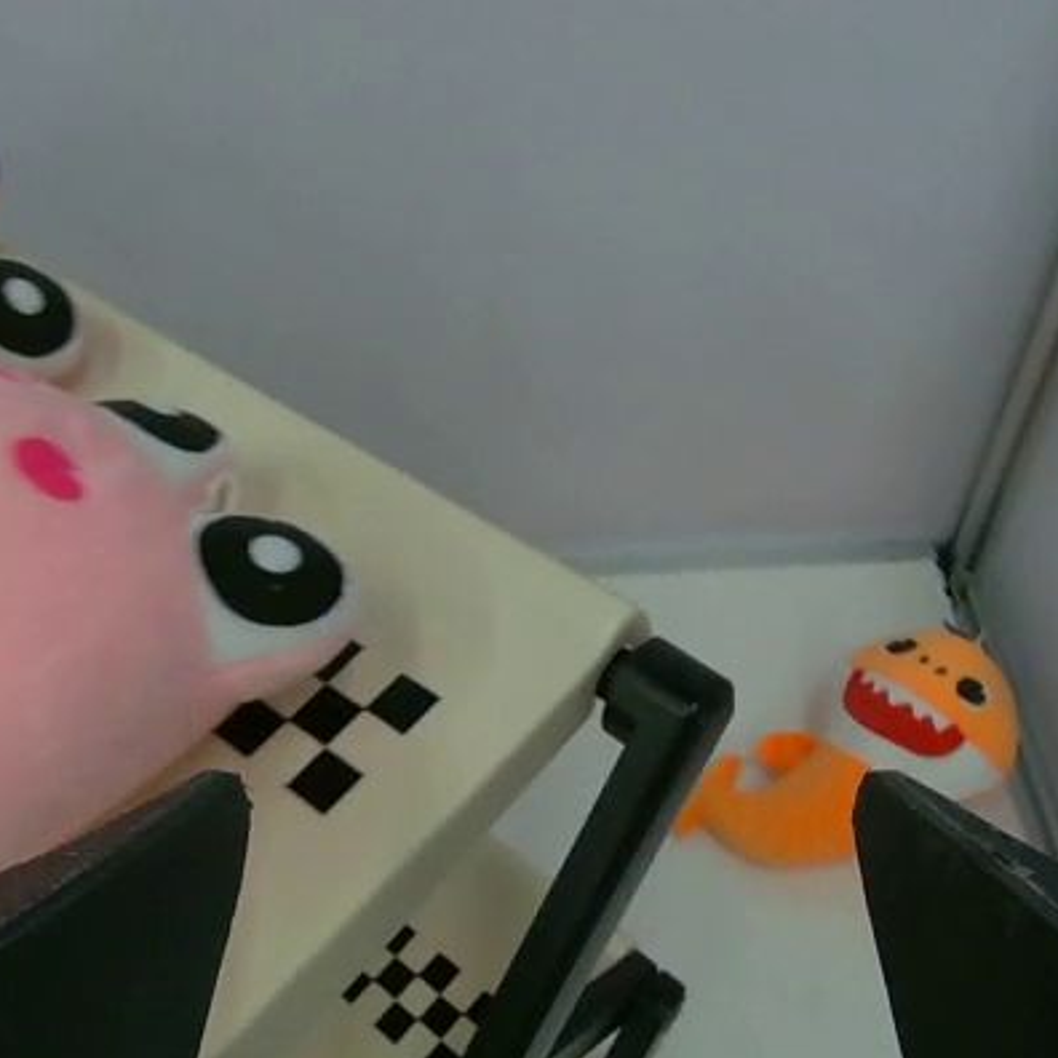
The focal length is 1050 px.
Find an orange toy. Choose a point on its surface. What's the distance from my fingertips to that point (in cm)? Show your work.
Where the fingertips would meet: pixel (547, 790), depth ≈ 14.9 cm
Orange toy: pixel (928, 712), depth ≈ 62.7 cm
Ahead = object depth − fingertip depth = 62.7 − 14.9 = 47.8 cm
Right of the fingertips ≈ 21.6 cm
Down from the fingertips ≈ 1.9 cm
Distance = √(ahead² + right² + down²) = √(47.8² + 21.6² + 1.9²) = 52.5 cm
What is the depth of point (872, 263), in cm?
65.4
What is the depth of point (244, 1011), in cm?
19.0
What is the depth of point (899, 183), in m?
0.614
